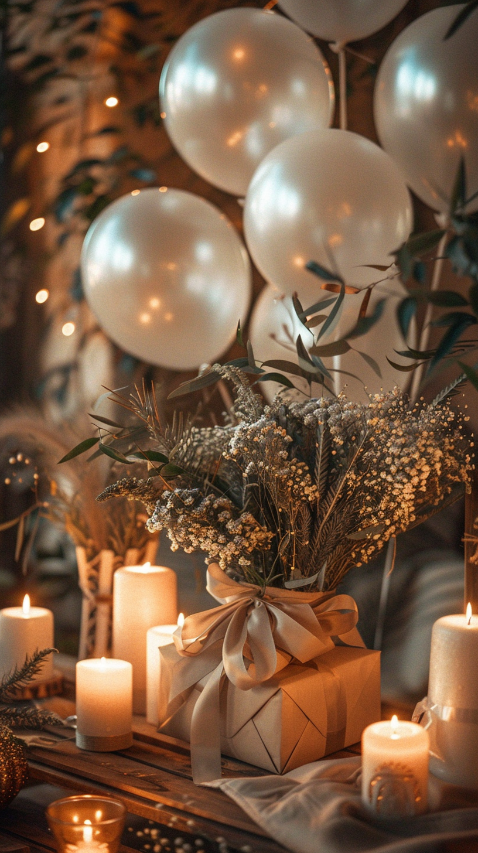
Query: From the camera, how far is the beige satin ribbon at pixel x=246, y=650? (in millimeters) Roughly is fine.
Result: 1231 millimeters
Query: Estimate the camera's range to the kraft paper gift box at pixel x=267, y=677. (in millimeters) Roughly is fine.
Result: 1199 millimeters
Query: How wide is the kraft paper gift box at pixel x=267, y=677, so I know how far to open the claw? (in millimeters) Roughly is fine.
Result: 174 millimeters
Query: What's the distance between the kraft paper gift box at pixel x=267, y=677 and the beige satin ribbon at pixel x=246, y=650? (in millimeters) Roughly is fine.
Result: 42 millimeters
